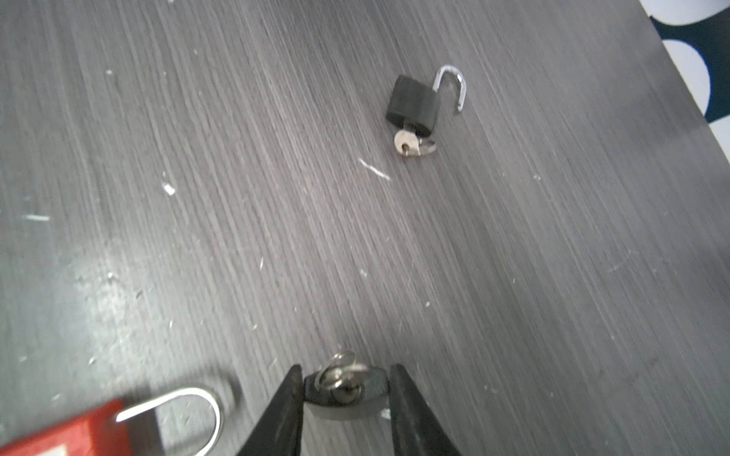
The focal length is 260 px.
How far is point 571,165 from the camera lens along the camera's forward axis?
0.652 feet

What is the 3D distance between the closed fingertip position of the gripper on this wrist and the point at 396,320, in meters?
0.061

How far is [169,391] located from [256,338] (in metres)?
0.043

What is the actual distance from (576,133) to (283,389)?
0.884 ft

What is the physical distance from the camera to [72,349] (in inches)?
4.60

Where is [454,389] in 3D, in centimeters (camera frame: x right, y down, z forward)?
(6.1, 8.6, 14.7)

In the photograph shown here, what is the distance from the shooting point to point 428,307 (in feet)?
0.502

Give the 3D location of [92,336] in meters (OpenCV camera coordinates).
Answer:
(-0.120, 0.046, 0.119)

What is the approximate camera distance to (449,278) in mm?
160

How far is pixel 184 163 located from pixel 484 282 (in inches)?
7.56

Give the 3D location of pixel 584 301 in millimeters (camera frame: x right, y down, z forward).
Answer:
(163, 46, 176)

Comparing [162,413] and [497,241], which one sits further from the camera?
[497,241]

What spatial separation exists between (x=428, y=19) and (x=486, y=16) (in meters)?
0.055

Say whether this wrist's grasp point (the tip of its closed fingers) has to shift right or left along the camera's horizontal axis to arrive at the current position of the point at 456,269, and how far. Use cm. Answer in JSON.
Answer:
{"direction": "right", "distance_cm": 7.0}

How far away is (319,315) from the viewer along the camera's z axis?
0.460ft

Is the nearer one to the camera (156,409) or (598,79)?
(156,409)

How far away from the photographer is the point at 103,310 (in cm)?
12.2

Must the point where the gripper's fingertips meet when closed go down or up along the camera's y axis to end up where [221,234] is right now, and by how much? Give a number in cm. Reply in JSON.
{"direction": "up", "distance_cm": 4.8}

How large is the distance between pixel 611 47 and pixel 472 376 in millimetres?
306

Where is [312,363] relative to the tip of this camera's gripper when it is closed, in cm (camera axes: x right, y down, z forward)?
(-1.8, 1.5, 4.0)

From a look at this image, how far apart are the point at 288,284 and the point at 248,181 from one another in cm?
5.9

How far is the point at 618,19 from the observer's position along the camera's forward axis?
24.7 centimetres

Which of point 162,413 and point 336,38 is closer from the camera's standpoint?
point 162,413

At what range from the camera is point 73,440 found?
95mm

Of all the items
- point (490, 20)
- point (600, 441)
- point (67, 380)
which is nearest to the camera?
point (67, 380)

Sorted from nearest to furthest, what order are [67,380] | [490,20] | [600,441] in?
1. [67,380]
2. [600,441]
3. [490,20]

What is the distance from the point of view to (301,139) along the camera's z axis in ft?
0.520
